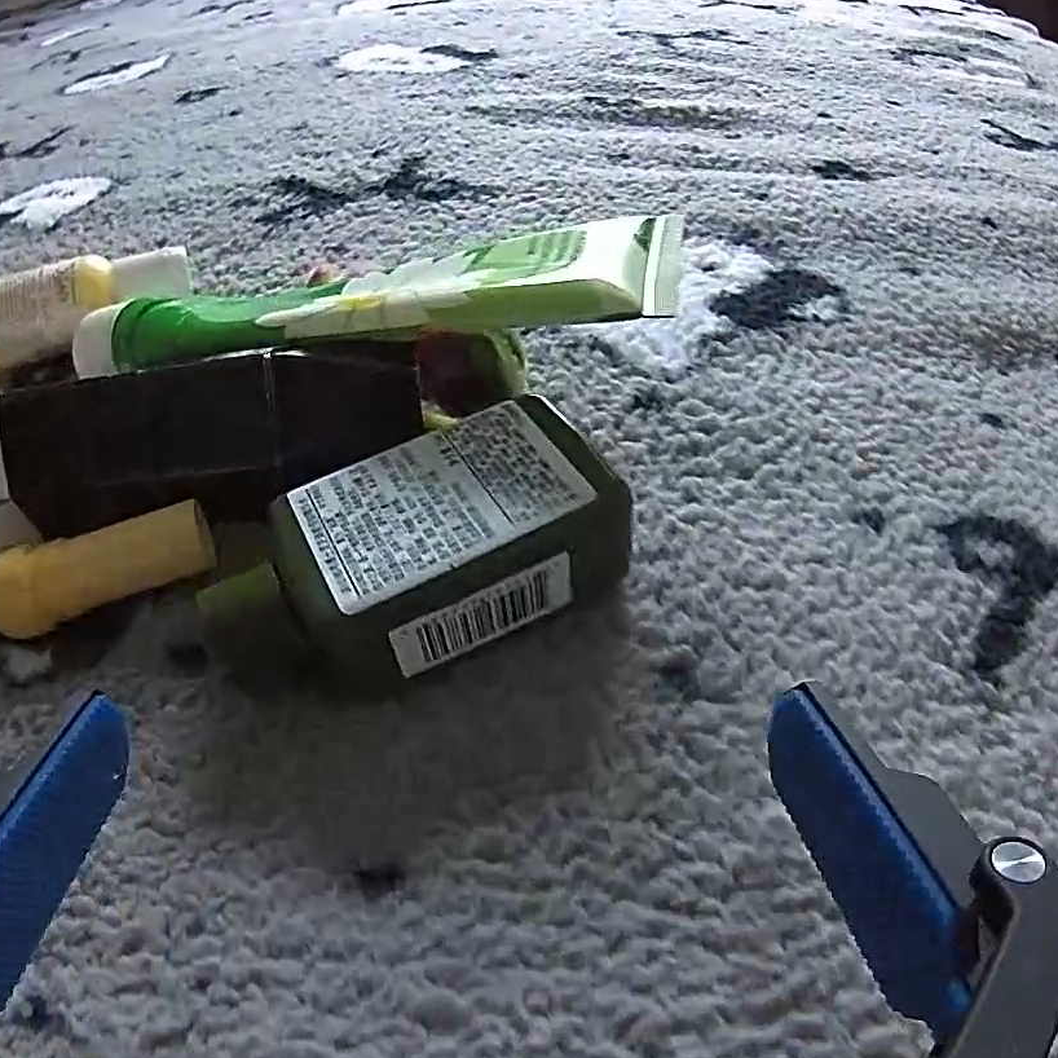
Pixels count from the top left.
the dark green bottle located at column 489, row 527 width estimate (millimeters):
42
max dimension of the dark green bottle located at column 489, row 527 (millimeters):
87
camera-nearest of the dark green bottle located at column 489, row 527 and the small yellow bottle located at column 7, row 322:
dark green bottle
